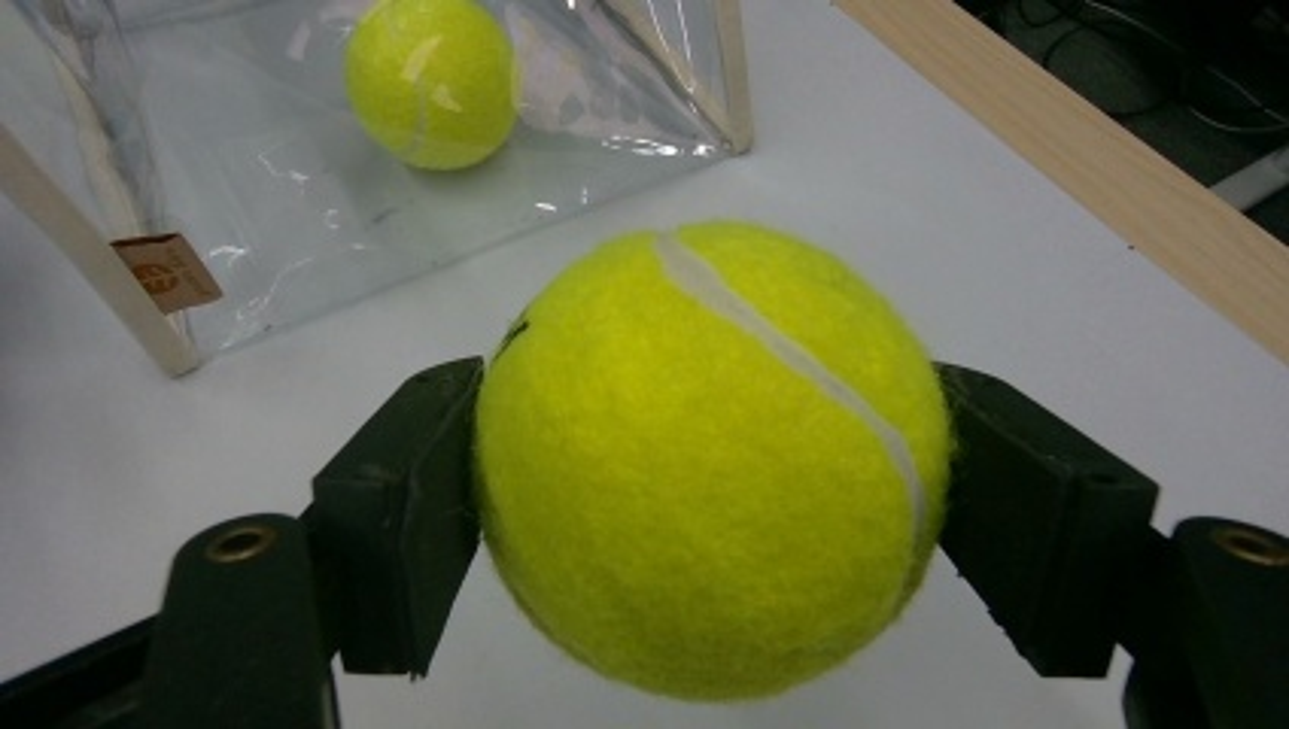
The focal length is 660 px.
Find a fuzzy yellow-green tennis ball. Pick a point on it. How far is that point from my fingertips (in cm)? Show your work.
Where the fingertips would meet: at (695, 402), depth ≈ 11.2 cm
Fuzzy yellow-green tennis ball: at (712, 423), depth ≈ 6.9 cm
Forward = object depth - fingertip depth = 6.9 - 11.2 = -4.3 cm
Right of the fingertips ≈ -0.2 cm
Down from the fingertips ≈ 0.0 cm
Distance = sqrt(forward^2 + right^2 + down^2) = sqrt((-4.3)^2 + (-0.2)^2 + 0.0^2) = 4.3 cm
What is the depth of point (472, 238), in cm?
26.9
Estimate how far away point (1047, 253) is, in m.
0.284
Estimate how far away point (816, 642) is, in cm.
7.2
